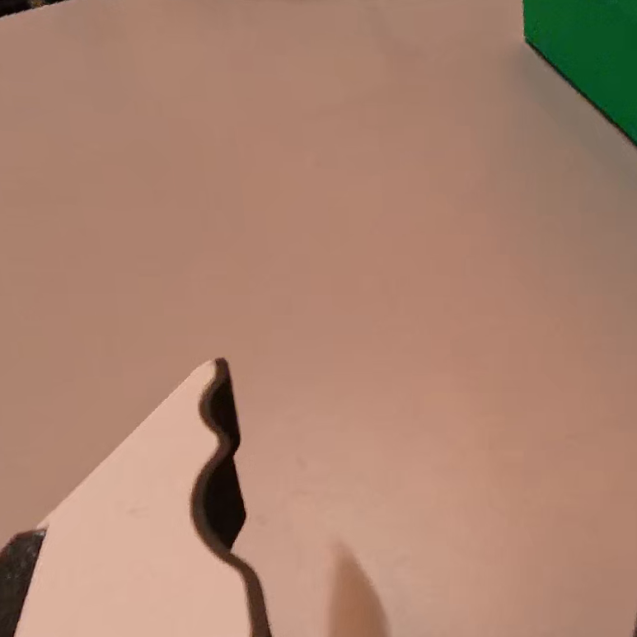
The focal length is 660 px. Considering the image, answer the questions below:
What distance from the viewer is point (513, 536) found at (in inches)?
7.82

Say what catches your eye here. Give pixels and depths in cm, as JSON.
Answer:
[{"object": "grey table", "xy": [180, 236], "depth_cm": 30.0}]

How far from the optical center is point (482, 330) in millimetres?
246

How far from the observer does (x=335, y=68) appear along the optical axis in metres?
0.345

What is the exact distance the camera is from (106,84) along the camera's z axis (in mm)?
364

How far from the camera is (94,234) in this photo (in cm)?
31.0

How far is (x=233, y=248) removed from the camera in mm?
292
